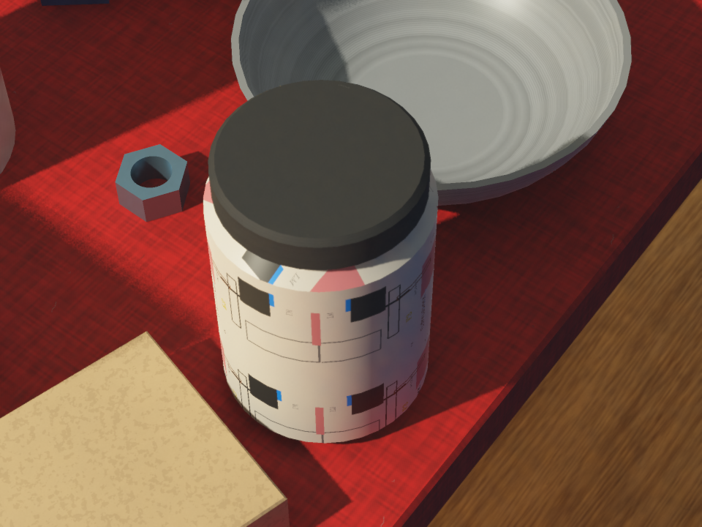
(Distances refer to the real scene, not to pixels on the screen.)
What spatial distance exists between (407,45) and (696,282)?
0.940 m

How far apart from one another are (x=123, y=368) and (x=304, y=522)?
83mm

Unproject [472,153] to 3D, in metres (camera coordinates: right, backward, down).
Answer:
(0.049, -0.614, -0.045)

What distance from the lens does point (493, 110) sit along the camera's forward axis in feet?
2.062

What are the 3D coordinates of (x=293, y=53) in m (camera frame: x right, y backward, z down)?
(-0.024, -0.632, -0.088)

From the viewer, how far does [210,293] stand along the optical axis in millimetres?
577

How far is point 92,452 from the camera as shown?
0.510m

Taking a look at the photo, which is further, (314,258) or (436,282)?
(436,282)

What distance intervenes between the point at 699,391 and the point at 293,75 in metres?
0.917

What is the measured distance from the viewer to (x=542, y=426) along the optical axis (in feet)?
4.676

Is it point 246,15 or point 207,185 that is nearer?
point 207,185

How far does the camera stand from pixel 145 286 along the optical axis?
0.579m

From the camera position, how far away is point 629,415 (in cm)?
143.2

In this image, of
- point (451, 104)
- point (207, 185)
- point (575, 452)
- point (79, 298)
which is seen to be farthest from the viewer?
point (575, 452)

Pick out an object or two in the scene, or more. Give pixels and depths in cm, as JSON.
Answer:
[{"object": "nut", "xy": [150, 169], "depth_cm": 60.7}, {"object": "jar", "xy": [322, 258], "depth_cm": 45.1}]

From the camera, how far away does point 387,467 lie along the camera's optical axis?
53.0 centimetres

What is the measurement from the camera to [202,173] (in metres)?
0.614

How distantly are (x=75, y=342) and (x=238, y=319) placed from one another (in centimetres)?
9.9
